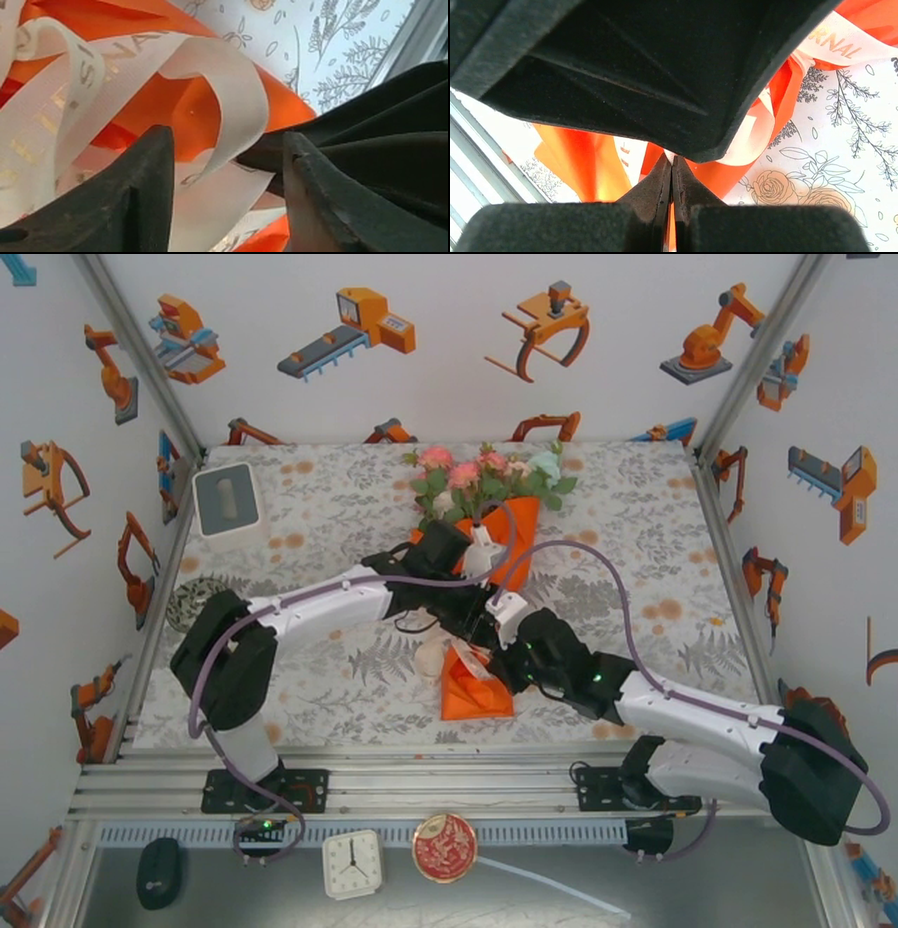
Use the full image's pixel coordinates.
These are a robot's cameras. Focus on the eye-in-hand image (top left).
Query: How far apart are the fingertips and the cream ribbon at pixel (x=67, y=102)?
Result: 45 millimetres.
